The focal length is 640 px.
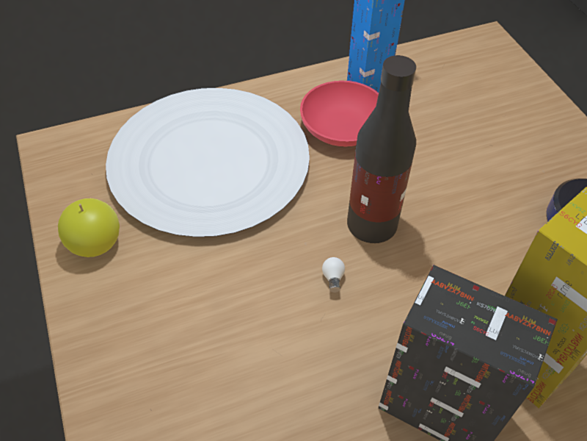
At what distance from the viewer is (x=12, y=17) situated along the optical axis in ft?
7.485

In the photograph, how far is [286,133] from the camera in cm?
83.4

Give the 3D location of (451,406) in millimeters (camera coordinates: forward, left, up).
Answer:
(544, -133, -156)

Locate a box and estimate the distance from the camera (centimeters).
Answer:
(464, 359), 48.2 centimeters

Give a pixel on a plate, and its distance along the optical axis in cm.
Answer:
(207, 162), 81.3 cm

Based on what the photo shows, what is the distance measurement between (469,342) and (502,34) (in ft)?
2.156

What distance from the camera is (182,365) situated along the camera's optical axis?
648 mm

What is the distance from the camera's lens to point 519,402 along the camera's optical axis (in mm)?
485

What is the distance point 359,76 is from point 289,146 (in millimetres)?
148

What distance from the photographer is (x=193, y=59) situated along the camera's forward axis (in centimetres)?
214.9

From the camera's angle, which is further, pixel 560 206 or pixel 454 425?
pixel 560 206

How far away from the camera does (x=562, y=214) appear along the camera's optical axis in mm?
503

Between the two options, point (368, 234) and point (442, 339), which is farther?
point (368, 234)

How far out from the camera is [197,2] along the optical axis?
234.7 centimetres

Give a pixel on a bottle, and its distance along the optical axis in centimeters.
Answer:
(384,156), 63.2 centimeters

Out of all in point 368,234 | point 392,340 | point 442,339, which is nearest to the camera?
point 442,339

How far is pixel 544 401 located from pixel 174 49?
6.057 ft

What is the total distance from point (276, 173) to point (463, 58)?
0.362 m

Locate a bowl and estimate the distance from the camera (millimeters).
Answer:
(337, 111), 873 millimeters

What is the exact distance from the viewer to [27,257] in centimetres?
165.4

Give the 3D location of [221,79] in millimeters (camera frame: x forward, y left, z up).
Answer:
(2089, 234, 458)
